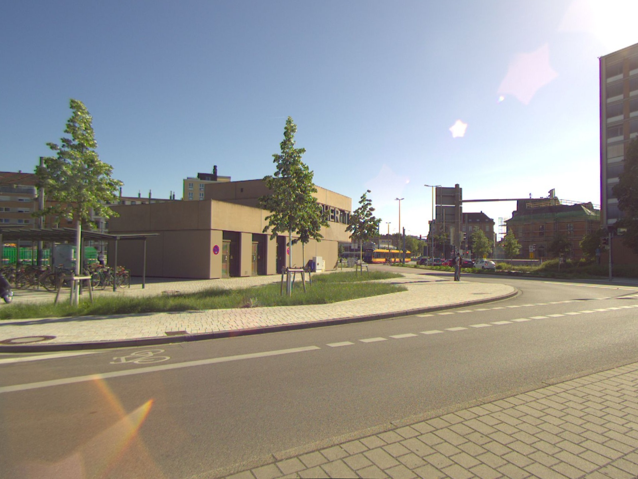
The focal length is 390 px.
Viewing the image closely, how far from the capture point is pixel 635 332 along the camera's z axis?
6909 mm

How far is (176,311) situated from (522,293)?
40.7ft

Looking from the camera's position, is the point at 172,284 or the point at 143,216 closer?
the point at 172,284

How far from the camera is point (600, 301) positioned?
38.4 ft

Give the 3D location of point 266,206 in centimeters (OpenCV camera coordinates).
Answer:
(-183, -111, 1373)

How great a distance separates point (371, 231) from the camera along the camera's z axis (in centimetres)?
2621

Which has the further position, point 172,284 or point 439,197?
point 439,197

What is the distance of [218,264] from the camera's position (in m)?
24.1

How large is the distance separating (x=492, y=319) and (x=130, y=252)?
79.4 ft

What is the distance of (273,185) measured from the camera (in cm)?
1411

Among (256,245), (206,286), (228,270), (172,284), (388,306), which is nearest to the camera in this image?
(388,306)

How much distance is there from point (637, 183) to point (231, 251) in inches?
1782

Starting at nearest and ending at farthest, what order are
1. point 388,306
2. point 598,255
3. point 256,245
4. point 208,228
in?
point 388,306
point 208,228
point 256,245
point 598,255

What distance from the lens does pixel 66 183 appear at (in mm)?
11076

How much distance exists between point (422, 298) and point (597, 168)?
78632mm

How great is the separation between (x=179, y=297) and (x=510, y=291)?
12.5m

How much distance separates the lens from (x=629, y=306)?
413 inches

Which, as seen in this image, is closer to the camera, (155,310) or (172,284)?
(155,310)

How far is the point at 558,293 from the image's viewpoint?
47.8 ft

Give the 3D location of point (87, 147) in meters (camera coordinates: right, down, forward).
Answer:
(-7.03, -2.68, 12.25)

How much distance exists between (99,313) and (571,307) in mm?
12364

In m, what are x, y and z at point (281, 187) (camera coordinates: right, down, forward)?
(-1.22, -1.65, 13.05)

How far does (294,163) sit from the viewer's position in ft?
45.8
